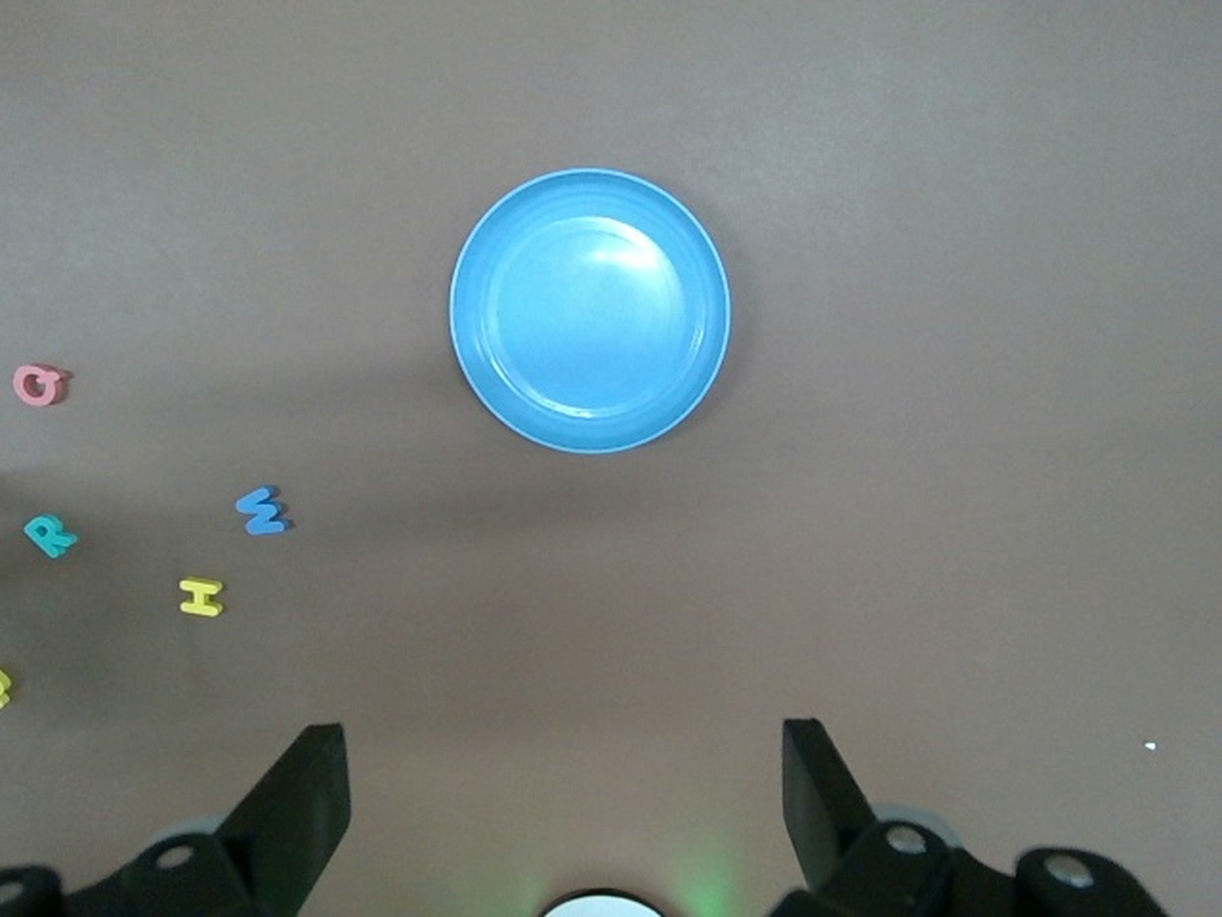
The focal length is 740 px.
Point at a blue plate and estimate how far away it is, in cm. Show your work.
Pixel: (592, 291)
Edge pixels: (590, 169), (590, 451)
Apparent size = 451 - 169 = 282 px
True size ≈ 19.6 cm
Distance = focal length × true size / apparent size = 740 × 19.6 / 282 = 51.4 cm
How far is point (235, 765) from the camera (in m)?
0.666
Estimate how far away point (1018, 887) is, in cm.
9.8
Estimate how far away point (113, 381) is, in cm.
57.4
